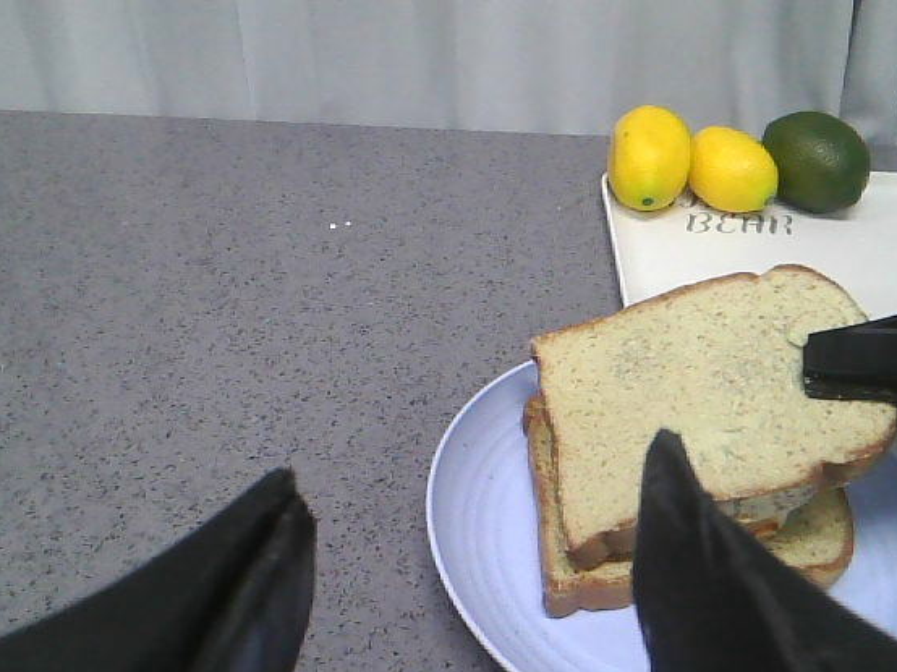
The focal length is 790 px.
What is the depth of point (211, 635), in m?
0.086
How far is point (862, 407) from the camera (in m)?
0.315
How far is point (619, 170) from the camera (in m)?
0.594
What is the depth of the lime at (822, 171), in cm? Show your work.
Real span ≈ 7.6 cm
Edge pixels: (806, 113), (833, 211)
Span in pixels = √((833 − 806)² + (211 − 113)²) = 102 px
Distance from the camera = focal length × real span / span in pixels = 790 × 7.6 / 102 = 58.9 cm
